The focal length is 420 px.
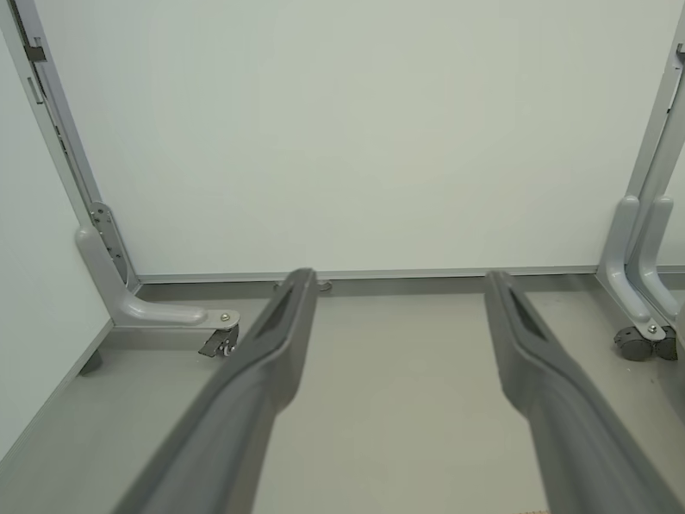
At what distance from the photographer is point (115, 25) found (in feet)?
2.073

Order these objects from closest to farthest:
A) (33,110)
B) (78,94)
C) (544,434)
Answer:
(544,434)
(33,110)
(78,94)

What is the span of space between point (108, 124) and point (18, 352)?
0.364m

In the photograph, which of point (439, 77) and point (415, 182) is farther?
point (415, 182)

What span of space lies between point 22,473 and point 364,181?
67.6cm

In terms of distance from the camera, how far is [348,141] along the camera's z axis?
0.707 metres

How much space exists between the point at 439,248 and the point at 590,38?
0.425 metres

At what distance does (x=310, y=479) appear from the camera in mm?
585

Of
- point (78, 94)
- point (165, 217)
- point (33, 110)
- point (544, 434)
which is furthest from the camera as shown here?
point (165, 217)

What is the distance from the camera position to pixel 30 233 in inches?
23.21

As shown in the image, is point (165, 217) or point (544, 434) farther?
point (165, 217)

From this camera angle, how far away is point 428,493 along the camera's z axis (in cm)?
55.1

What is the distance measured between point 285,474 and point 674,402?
62.2 cm

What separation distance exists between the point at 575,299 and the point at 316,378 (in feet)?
1.846

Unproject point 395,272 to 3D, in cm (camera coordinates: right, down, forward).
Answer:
(11.1, 3.1, 84.6)

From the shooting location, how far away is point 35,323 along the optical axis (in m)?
0.601

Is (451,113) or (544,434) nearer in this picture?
(544,434)

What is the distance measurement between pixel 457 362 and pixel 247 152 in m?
0.512

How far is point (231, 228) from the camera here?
80.5cm

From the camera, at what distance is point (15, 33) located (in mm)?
550

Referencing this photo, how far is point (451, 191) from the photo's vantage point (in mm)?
746

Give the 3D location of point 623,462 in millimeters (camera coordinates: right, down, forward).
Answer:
(41, 31, 57)

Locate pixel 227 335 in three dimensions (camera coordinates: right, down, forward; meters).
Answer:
(-0.195, 0.136, 0.755)
